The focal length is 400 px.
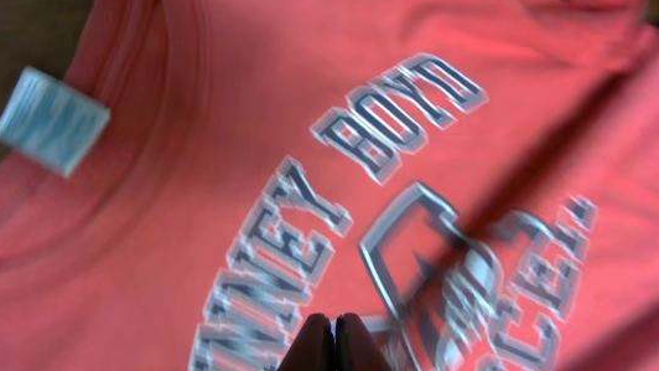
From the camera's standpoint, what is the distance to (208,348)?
18.9cm

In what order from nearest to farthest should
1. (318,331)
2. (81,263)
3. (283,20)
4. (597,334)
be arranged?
(318,331) < (81,263) < (283,20) < (597,334)

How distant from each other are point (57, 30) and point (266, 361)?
7.14 inches

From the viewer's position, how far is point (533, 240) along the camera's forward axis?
0.24 m

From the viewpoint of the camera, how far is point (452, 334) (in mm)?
222

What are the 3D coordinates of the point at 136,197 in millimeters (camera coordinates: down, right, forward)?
(6, -89, 186)

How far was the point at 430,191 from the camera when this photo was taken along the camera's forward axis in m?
0.22

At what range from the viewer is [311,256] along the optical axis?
205 millimetres

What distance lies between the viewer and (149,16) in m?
0.19

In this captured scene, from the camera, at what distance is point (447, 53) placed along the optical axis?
9.15 inches

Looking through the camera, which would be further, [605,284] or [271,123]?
[605,284]

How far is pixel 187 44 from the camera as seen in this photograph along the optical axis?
194mm

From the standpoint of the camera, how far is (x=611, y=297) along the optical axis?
253 millimetres

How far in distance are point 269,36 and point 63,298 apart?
6.10 inches

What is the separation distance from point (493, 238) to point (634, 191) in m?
0.12

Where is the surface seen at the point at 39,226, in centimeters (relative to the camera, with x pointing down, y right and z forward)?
(1.8, -12.7, 17.5)

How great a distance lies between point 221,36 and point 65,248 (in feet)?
0.40

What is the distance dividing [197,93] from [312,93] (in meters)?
0.06

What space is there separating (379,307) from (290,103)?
0.12m

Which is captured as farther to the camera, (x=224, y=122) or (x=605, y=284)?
(x=605, y=284)

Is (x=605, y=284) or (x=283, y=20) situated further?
(x=605, y=284)

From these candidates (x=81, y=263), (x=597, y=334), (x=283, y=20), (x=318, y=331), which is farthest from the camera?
(x=597, y=334)

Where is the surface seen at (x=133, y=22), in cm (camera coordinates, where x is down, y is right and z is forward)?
(-7.6, -9.2, 18.9)
